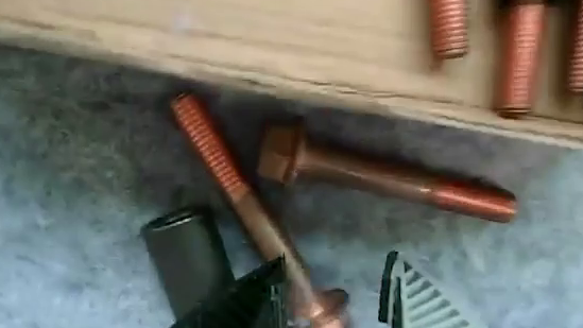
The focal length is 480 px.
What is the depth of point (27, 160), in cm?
11.8
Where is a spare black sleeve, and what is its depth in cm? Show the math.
Location: (187, 254)
Opposite edges: (157, 272), (223, 244)
Span in the image = √((223 - 157)² + (272 - 244)²) = 72 px
True span ≈ 1.7 cm
Depth = focal length × true span / span in the image = 480 × 1.7 / 72 = 11.3 cm
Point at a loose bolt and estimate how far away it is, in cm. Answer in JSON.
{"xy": [250, 201], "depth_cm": 11.8}
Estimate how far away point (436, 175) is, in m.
0.124
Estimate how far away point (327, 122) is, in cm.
12.5
